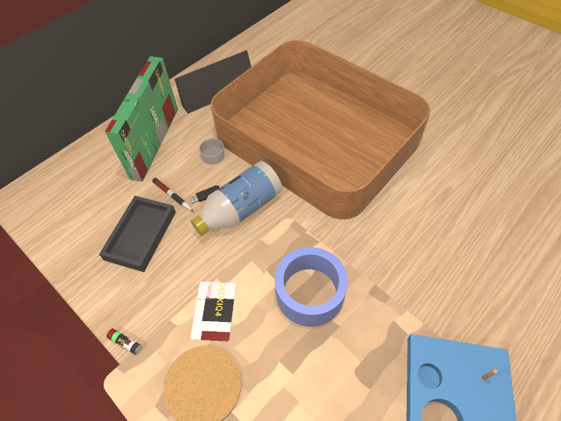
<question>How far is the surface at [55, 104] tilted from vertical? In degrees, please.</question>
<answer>0</answer>
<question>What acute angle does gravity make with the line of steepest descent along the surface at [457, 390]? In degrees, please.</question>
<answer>90</answer>
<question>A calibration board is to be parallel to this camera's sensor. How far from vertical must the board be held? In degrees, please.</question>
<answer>57</answer>
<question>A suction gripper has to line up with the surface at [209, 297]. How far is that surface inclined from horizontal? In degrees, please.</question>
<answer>0</answer>
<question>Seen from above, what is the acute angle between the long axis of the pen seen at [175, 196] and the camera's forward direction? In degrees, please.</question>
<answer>47</answer>
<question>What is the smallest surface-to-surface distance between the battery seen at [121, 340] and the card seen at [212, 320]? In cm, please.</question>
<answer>7</answer>
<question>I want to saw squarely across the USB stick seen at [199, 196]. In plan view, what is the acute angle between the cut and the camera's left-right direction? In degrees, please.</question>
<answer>66</answer>
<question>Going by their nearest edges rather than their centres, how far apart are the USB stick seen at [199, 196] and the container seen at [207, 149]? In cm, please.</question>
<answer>5</answer>
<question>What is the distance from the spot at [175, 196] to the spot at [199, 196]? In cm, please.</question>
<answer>4</answer>
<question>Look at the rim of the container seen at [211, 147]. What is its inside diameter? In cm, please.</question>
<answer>4</answer>
